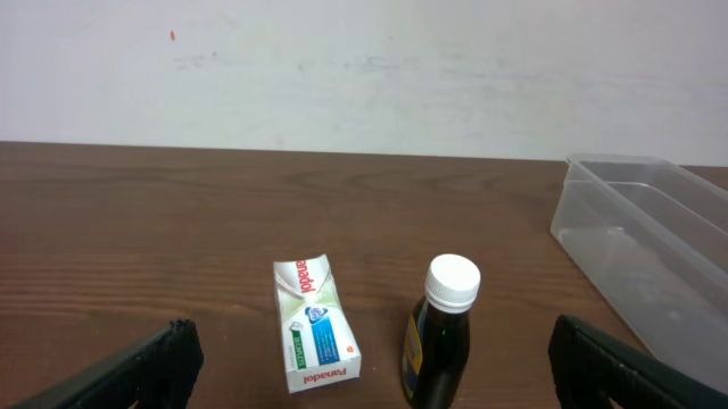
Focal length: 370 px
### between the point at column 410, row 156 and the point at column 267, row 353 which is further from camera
the point at column 410, row 156

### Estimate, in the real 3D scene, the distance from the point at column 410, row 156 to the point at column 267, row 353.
approx. 42.9 cm

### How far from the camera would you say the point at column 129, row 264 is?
approx. 35.6 cm

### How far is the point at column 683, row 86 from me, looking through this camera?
approx. 60.0 cm

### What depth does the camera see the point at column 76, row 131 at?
approx. 56.8 cm

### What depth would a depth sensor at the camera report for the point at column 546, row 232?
approx. 45.8 cm

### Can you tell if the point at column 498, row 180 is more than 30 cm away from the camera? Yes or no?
yes

